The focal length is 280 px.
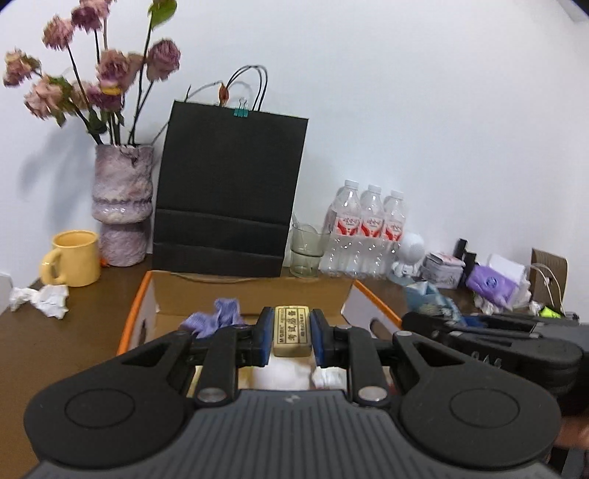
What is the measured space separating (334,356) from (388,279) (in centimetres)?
63.4

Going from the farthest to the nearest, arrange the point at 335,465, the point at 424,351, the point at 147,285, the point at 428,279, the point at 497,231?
the point at 497,231 > the point at 428,279 > the point at 147,285 > the point at 424,351 > the point at 335,465

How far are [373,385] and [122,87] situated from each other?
1.535 feet

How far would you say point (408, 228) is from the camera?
707 millimetres

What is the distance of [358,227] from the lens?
0.615 m

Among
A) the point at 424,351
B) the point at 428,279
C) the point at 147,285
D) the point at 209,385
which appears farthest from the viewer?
the point at 428,279

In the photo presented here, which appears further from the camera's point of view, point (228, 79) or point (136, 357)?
point (228, 79)

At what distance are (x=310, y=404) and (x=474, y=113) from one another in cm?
89.9

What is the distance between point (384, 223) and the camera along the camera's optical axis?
63.1cm

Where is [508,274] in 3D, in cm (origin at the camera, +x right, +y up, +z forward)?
(56.8, -7.2, 55.7)

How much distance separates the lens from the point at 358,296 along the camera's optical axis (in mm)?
440

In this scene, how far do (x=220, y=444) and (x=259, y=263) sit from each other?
0.486m

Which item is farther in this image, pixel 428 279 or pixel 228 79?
pixel 428 279

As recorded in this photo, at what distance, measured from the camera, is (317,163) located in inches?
23.76

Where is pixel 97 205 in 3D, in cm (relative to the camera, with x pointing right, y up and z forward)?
(-37.3, 7.9, 42.3)

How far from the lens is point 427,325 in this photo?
181 millimetres

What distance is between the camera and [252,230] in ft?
1.650

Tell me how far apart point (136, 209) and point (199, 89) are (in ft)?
0.905

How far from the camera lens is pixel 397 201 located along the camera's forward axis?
63.3 centimetres

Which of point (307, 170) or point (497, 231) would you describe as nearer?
point (307, 170)

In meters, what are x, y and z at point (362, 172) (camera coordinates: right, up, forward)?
(0.165, 0.179, 0.629)

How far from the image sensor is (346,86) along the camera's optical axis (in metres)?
0.551

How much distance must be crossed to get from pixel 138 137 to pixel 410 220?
0.706m
